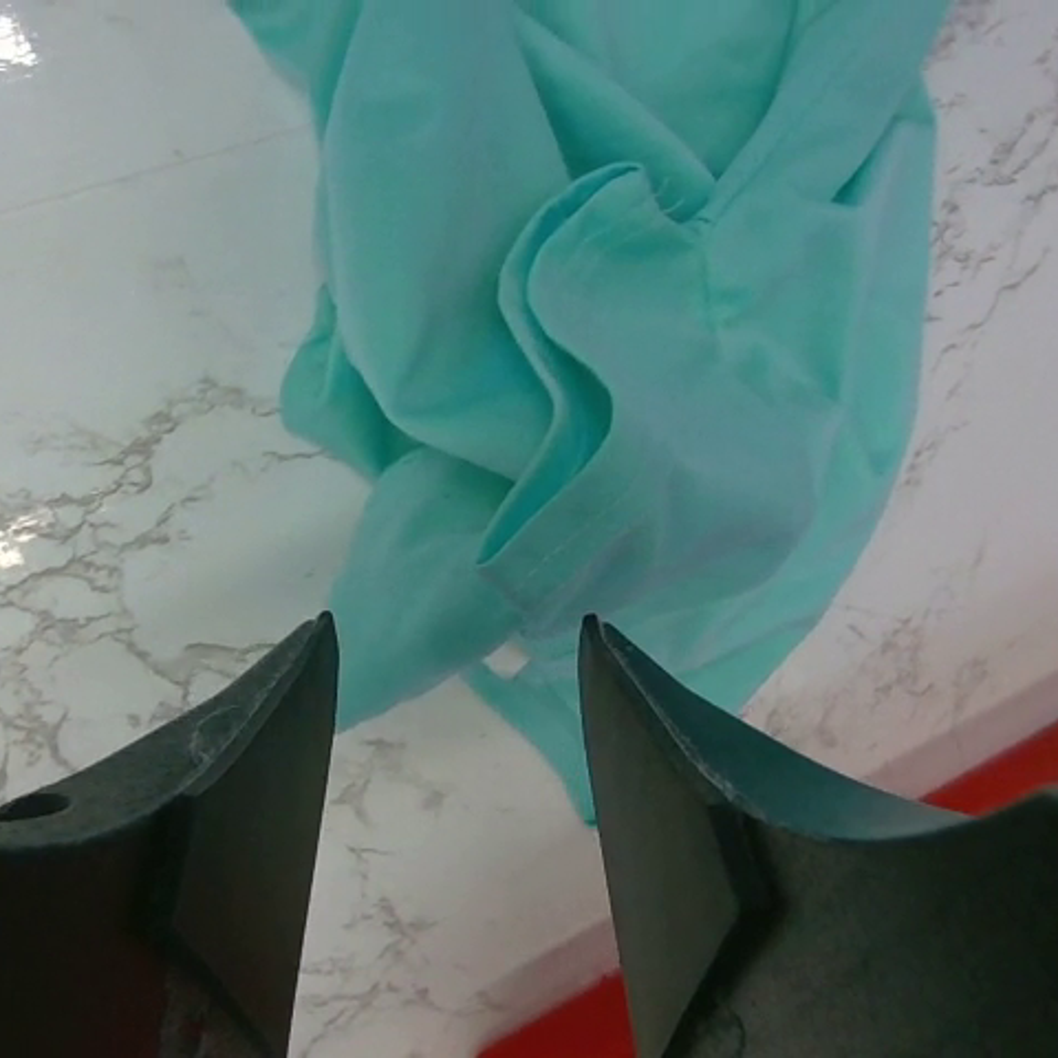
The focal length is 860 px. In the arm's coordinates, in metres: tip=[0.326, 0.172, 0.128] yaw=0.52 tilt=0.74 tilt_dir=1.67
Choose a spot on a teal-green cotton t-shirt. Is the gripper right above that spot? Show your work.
Teal-green cotton t-shirt: at (642, 159)
Spot straight below the gripper: (317, 528)
Offset right in the image ≈ 0.091 m
Offset up in the image ≈ 0.104 m
Image right, in the arm's axes = (cos(yaw), sin(yaw)) = (cos(0.52), sin(0.52)) = (0.868, 0.497)
Image up, in the arm's axes = (-sin(yaw), cos(yaw)) = (-0.497, 0.868)
Move = offset right × image right + offset up × image up = 0.091 × (0.868, 0.497) + 0.104 × (-0.497, 0.868) = (0.027, 0.135) m
New position = tip + move = (0.326, 0.172) + (0.027, 0.135) = (0.353, 0.307) m
Distance to move = √(0.027² + 0.135²) = 0.138 m
Lined up (within 0.02 m)? 0.138 ≥ 0.02, so no
